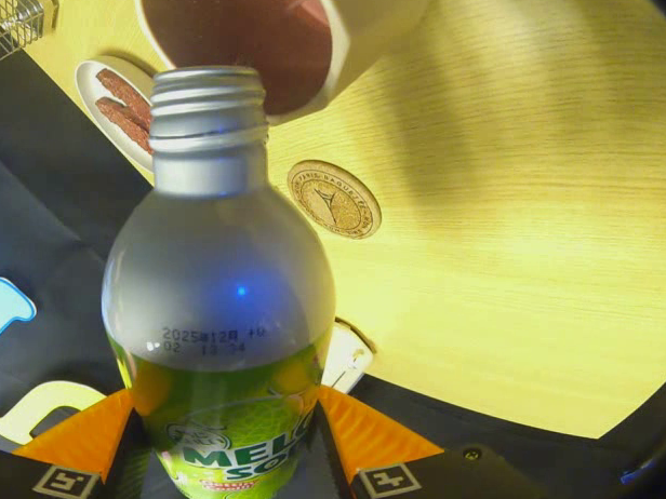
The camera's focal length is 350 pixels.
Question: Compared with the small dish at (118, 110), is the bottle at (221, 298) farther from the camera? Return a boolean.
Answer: False

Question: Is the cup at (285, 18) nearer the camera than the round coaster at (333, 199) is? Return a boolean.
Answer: True

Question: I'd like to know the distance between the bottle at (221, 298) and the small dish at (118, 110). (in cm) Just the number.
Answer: 45.0

